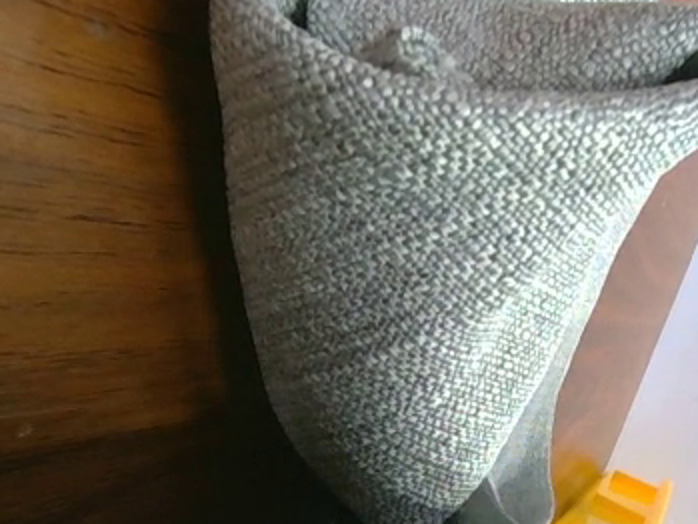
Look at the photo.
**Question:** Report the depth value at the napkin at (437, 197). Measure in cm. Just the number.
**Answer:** 8.1

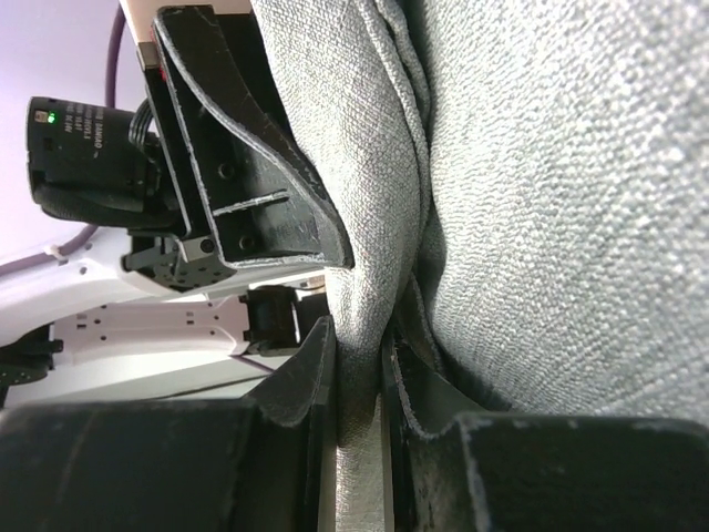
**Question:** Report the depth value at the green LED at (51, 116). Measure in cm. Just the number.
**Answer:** 21.2

